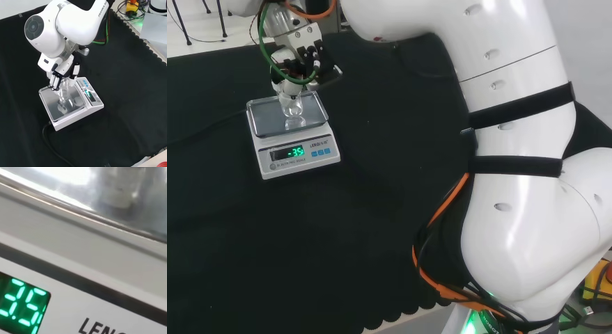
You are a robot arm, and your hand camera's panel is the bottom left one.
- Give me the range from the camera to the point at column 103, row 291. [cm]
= 18.3
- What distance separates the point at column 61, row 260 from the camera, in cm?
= 18.7
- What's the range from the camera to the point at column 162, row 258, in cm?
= 18.5
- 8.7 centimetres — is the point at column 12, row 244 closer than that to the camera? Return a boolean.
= false
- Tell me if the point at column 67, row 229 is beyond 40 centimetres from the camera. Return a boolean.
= false
